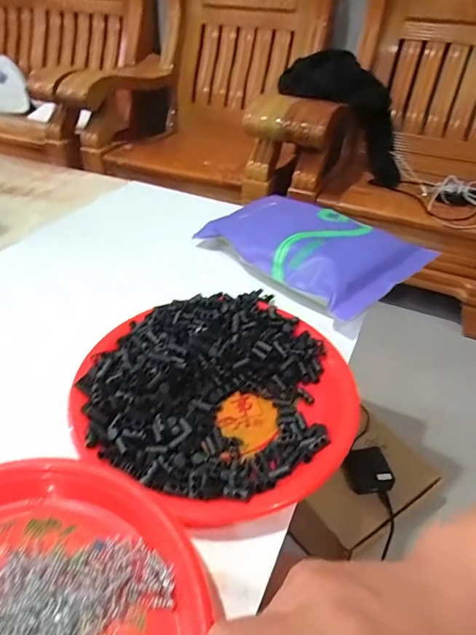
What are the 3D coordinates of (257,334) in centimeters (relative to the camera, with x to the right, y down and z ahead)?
(2.0, 1.7, 42.3)

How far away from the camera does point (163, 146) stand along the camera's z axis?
1.660m

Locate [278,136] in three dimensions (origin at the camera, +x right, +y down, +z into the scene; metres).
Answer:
(0.111, -0.495, 1.140)

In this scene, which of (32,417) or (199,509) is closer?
(199,509)

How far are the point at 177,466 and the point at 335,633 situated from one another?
199mm

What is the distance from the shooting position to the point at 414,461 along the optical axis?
2.766 ft

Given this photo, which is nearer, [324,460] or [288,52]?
[324,460]

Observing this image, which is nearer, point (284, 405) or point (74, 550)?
point (74, 550)

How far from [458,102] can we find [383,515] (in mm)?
1456

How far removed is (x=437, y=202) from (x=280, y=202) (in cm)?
80.0

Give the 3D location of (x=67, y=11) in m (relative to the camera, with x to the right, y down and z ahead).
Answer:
(-0.706, -1.265, 1.721)

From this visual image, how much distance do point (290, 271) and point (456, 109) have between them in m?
1.429

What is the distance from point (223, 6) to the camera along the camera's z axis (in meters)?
1.410

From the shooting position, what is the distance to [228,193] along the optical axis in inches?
52.15

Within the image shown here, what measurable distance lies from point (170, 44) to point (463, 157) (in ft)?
3.982

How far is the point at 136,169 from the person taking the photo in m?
1.455

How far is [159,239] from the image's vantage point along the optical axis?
0.692m

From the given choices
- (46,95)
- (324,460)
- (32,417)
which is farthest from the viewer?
(46,95)

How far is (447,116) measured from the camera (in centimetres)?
155.2

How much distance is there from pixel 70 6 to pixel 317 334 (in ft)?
6.401

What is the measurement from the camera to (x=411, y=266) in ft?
1.772

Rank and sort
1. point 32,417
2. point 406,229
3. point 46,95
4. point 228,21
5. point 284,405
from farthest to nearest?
point 228,21
point 46,95
point 406,229
point 32,417
point 284,405

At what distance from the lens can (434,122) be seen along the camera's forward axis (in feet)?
5.132
